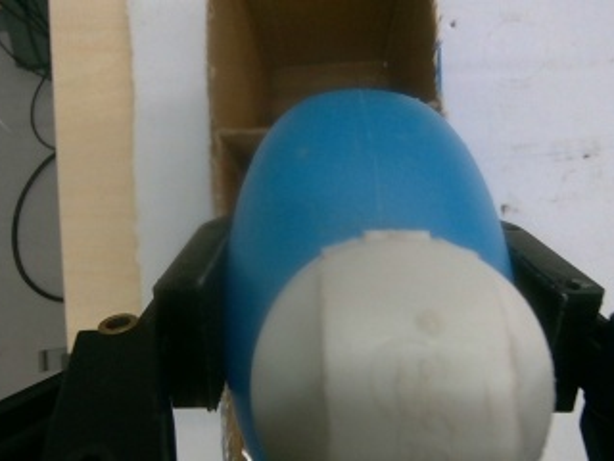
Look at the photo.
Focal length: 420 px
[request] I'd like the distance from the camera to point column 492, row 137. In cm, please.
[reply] That's 32.8 cm.
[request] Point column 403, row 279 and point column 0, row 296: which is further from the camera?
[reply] I'd go with point column 0, row 296.
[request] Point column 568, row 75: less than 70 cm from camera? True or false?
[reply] True.
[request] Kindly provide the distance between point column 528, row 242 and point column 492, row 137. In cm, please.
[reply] About 26.3 cm.
